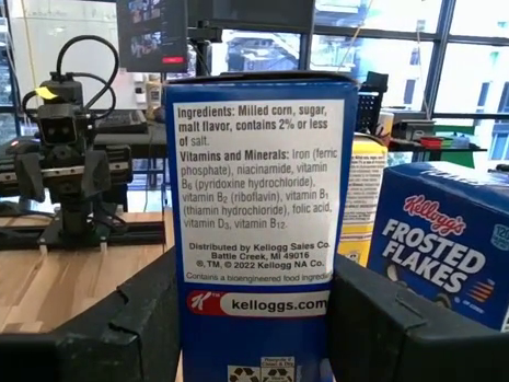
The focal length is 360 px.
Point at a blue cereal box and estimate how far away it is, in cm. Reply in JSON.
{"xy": [261, 126], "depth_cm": 7.2}
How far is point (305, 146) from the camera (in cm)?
7.3
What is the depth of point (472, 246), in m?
0.124
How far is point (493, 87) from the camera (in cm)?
395.5
